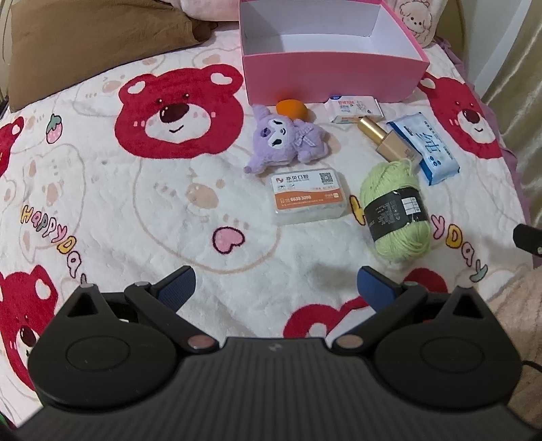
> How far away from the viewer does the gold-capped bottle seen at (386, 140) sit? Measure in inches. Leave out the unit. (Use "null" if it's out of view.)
13.2
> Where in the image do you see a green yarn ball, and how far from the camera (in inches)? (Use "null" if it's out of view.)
(396, 210), 10.0 in
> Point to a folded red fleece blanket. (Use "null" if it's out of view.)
null
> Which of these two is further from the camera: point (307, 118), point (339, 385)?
point (307, 118)
